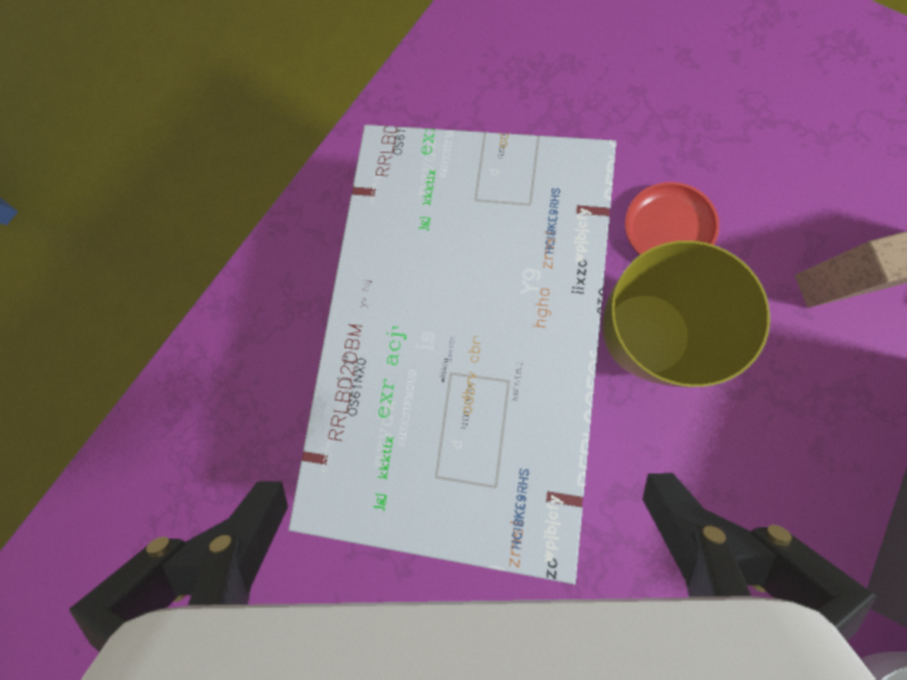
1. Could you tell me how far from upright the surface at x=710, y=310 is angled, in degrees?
13
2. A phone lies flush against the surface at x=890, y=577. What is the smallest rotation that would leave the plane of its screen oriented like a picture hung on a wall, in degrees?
0
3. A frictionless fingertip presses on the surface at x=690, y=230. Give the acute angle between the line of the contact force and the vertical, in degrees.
0
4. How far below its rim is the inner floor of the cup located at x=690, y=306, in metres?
0.07
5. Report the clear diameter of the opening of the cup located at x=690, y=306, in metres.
0.08
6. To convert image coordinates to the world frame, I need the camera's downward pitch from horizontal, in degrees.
79
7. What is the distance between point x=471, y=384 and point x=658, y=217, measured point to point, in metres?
0.20
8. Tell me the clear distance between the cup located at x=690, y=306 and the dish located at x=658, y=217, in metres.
0.02
